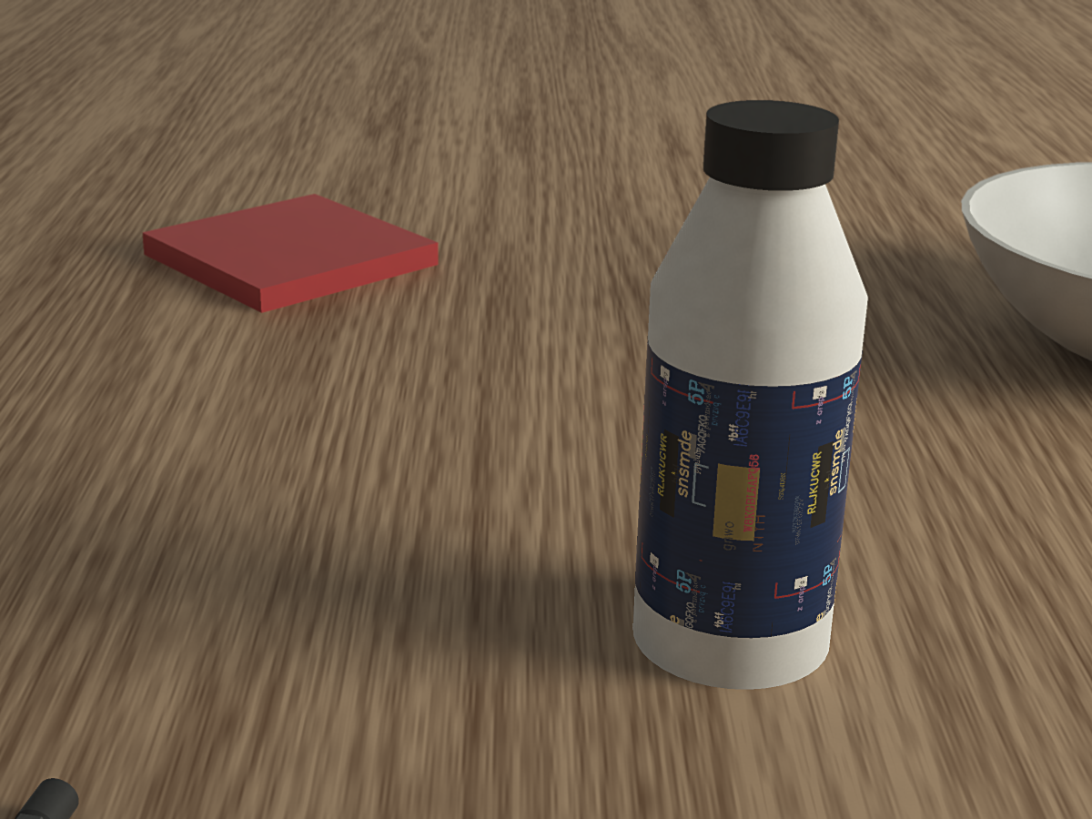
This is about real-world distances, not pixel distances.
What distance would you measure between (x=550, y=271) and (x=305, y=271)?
0.337ft

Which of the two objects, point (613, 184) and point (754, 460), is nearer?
point (754, 460)

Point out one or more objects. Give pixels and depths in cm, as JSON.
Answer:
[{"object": "tile", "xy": [289, 251], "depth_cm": 66.7}]

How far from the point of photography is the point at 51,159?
815 mm

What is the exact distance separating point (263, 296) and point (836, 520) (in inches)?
11.79

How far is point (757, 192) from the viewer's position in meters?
0.367

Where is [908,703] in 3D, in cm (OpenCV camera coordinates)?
(8.9, 7.2, 40.2)

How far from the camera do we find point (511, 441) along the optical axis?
532 mm

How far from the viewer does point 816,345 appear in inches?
14.60

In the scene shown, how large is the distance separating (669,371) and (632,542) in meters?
0.102

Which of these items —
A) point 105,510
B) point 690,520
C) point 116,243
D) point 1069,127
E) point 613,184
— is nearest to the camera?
point 690,520

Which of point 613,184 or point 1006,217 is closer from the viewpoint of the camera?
point 1006,217

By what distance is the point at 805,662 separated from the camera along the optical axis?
0.410 metres

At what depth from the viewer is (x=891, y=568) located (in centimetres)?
46.3

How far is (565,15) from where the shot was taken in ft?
3.849

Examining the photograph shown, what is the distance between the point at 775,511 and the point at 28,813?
178mm

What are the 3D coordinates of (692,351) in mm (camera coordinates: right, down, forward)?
(33, -13, 376)

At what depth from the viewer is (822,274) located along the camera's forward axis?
37.0cm
